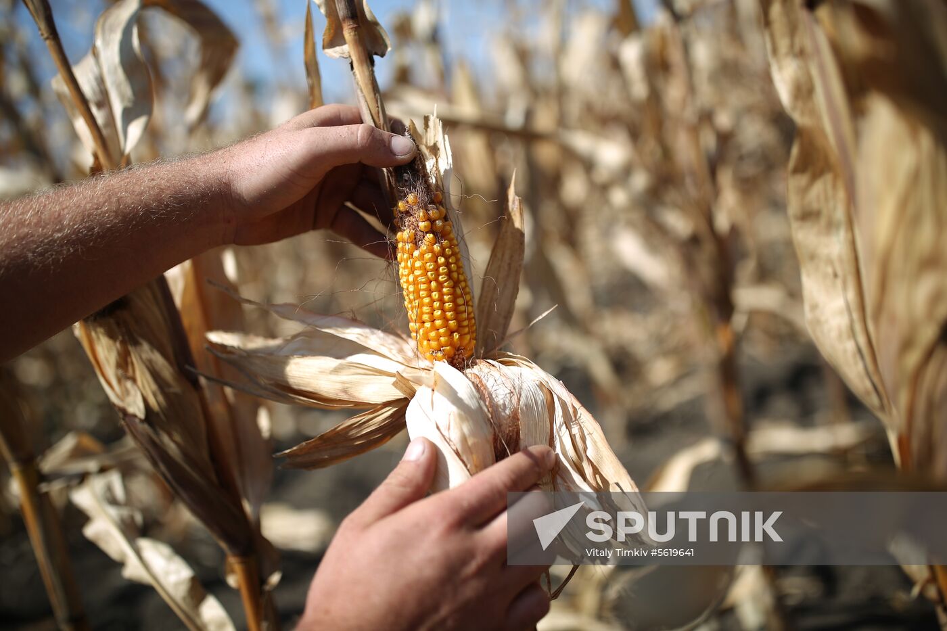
deeper of the corn cob at <433, 274> and the stem of corn plant at <49, 547>: The stem of corn plant.
the surface at <186, 393> distance from viewpoint: 52.8 cm.
viewer distance to the surface at <930, 183>: 44.4 cm.
estimated depth of the surface at <73, 221>: 45.2 cm.
camera depth of the surface at <217, 176>: 47.9 cm.
